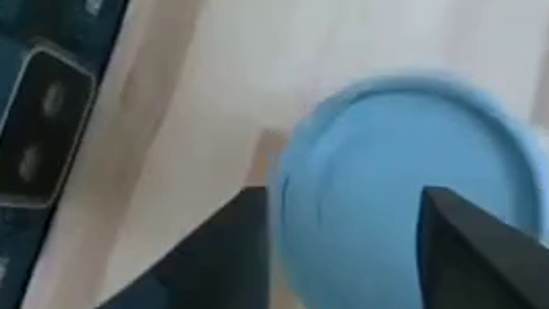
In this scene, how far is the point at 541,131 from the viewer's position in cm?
20.7

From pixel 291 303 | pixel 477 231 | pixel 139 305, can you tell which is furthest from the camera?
pixel 291 303

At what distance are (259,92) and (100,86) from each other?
0.051 meters

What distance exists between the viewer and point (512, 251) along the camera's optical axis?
0.269 ft

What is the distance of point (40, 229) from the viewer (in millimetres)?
211

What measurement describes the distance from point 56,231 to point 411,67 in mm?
122

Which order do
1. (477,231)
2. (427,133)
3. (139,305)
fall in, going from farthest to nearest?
(427,133) → (477,231) → (139,305)

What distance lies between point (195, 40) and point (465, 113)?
96 mm

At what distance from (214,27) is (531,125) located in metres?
0.104

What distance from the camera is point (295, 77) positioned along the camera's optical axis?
0.212m

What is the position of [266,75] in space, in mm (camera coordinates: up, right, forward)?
(25, -3, 213)

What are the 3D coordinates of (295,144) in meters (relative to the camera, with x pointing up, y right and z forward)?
(0.003, 0.005, 0.154)

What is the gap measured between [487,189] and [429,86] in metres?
0.027

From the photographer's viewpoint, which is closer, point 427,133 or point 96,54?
point 427,133

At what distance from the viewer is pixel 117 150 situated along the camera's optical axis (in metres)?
0.214

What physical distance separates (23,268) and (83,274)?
0.061ft

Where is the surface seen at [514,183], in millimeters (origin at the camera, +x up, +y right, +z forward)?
(-6, 55, 153)

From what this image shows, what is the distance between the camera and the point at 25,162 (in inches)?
7.05

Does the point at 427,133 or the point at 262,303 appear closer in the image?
the point at 262,303

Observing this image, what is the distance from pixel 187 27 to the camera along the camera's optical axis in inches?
8.49

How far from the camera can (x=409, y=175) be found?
15.6 centimetres

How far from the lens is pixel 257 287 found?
0.286 feet
